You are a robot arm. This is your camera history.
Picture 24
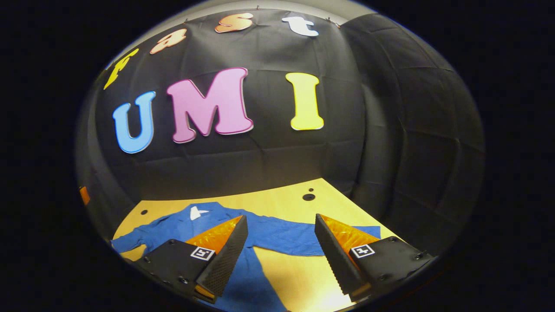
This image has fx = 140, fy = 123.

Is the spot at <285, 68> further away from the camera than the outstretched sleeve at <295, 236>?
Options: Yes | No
Yes

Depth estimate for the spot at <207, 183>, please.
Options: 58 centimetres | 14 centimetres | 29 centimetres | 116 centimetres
58 centimetres

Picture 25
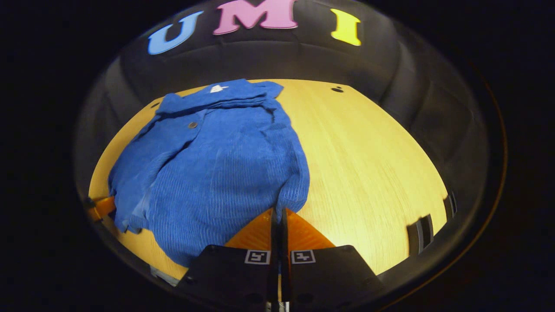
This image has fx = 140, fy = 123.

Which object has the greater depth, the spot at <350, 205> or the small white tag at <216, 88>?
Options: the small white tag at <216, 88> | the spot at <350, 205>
the small white tag at <216, 88>

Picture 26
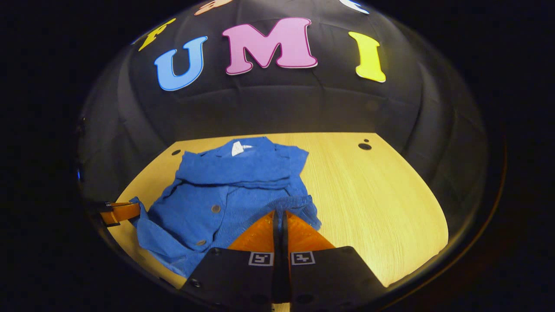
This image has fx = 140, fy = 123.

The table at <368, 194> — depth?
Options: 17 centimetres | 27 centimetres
27 centimetres

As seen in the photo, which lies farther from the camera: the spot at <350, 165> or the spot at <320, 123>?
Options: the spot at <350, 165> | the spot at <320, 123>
the spot at <320, 123>

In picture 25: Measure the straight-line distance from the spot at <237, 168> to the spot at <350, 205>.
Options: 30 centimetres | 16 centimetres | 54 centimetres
16 centimetres

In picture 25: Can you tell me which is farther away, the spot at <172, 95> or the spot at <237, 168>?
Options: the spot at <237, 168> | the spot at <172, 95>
the spot at <172, 95>

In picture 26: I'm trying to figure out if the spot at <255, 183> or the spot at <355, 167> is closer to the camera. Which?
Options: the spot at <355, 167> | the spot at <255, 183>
the spot at <255, 183>

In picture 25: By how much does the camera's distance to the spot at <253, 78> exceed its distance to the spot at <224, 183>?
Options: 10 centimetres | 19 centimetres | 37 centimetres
37 centimetres

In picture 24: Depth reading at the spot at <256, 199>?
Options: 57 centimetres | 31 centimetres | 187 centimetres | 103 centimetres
57 centimetres

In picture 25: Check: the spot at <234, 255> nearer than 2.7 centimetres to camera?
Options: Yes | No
No

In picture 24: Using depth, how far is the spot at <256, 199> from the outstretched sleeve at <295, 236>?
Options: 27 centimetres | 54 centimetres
27 centimetres

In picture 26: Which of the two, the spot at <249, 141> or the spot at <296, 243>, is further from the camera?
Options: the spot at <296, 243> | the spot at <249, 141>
the spot at <249, 141>

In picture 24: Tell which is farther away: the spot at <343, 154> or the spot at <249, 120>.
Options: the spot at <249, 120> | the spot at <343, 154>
the spot at <343, 154>

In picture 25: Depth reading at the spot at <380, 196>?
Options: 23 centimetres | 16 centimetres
16 centimetres

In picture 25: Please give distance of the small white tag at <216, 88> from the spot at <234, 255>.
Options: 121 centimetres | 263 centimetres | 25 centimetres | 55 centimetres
55 centimetres

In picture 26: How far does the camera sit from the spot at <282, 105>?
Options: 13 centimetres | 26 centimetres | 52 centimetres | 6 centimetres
52 centimetres

